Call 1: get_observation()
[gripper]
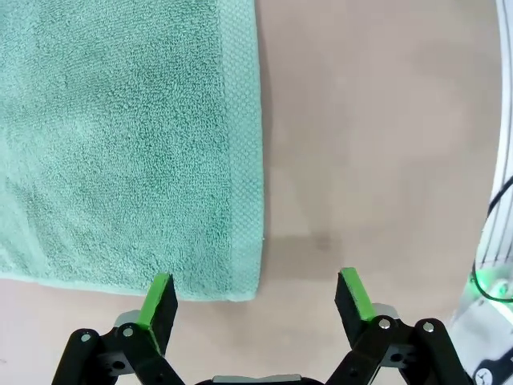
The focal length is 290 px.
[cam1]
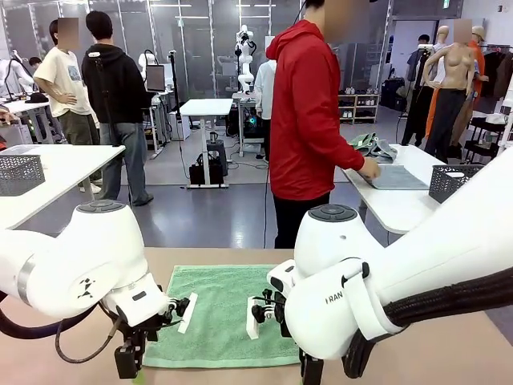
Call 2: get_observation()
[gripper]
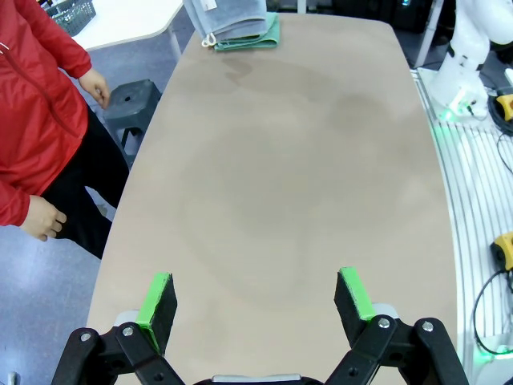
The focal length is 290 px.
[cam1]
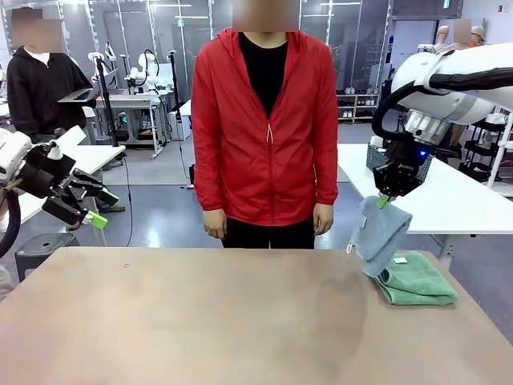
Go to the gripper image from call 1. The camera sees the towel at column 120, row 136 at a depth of 5.4 inches.
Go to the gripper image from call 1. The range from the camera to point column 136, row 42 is 4.8 inches.
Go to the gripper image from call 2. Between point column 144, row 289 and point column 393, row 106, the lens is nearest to point column 144, row 289.
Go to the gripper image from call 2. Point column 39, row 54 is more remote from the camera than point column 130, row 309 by 3.3 inches.
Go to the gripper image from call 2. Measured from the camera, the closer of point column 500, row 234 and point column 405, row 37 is point column 500, row 234.
